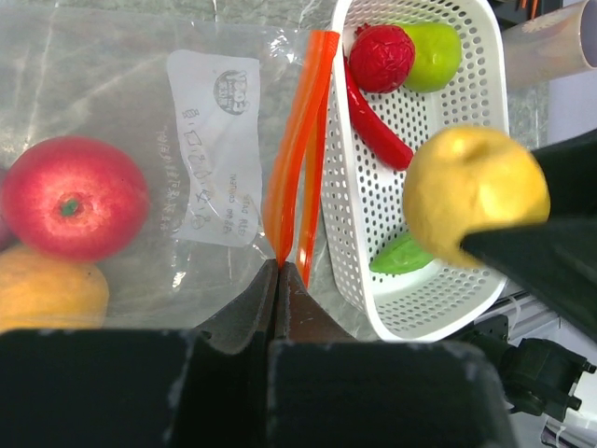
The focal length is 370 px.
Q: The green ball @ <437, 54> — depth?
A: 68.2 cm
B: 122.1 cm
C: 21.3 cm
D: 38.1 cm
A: D
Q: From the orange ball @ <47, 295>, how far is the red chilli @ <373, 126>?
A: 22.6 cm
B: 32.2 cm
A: B
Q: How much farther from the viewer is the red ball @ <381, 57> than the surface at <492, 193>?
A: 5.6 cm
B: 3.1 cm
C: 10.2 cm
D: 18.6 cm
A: D
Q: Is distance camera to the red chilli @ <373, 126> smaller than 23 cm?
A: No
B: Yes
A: A
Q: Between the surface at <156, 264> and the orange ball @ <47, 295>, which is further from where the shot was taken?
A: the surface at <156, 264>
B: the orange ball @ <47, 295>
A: A
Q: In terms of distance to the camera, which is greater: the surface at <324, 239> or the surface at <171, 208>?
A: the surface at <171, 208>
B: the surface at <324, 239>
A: B
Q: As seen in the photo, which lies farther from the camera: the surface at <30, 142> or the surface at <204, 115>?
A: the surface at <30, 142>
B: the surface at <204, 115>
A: B
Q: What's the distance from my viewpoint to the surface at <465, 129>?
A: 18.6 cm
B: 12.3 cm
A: A
